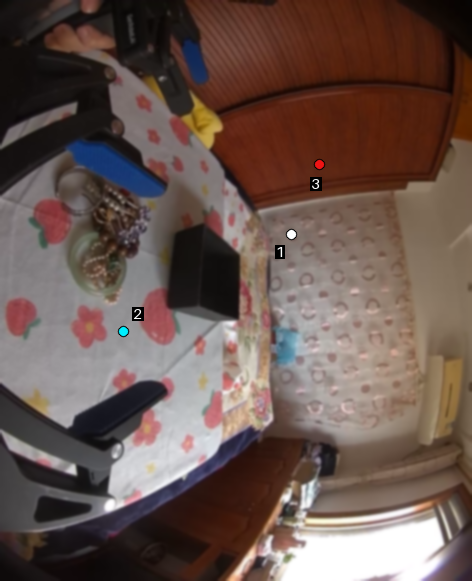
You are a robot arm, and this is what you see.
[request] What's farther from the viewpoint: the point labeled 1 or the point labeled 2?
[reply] The point labeled 1
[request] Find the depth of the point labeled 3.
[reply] 3.5 feet
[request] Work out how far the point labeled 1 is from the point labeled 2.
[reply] 7.4 feet
